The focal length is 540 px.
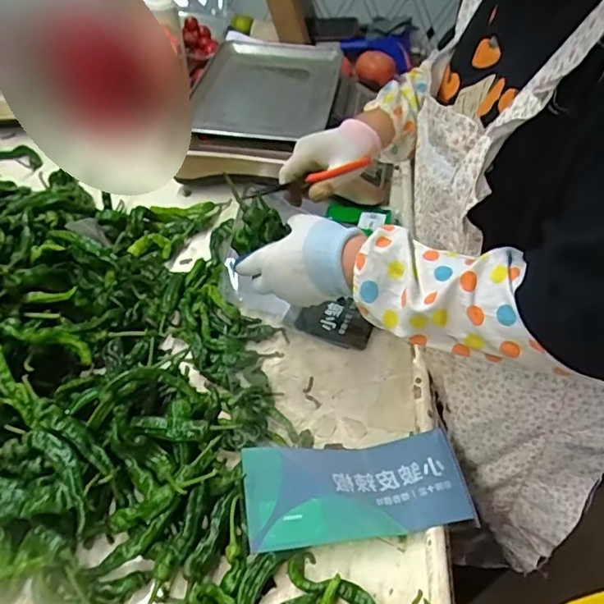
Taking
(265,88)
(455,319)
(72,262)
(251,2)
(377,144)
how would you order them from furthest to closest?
(251,2) → (265,88) → (72,262) → (377,144) → (455,319)

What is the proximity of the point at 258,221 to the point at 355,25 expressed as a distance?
3.225ft

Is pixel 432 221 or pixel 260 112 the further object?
pixel 260 112

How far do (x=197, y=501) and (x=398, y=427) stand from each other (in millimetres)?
241

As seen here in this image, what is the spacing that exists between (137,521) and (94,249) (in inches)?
13.53

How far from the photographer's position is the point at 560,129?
1.212ft

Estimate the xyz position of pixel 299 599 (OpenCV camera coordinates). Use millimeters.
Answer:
(-3, 271, 490)

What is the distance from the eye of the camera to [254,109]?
40.18 inches

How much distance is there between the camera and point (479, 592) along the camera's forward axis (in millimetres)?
1168

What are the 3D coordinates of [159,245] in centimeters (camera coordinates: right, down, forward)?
(-21.4, -8.5, 81.0)

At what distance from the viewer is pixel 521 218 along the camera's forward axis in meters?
0.433

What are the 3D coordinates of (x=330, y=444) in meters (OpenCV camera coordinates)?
(0.032, 0.162, 0.611)

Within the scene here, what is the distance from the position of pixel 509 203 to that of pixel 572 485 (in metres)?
0.367

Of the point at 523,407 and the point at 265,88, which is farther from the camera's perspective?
the point at 265,88

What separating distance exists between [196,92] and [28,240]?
1.774ft

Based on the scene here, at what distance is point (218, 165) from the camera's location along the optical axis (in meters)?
0.875

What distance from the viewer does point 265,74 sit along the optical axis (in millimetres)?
1015

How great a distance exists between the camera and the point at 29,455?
50.7 cm

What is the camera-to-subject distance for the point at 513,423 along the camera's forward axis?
58.6 cm

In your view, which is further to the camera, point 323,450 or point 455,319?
point 323,450

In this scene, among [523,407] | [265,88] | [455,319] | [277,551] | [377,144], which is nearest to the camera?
[455,319]

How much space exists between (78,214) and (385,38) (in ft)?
2.907

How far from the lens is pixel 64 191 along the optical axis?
83.6 centimetres
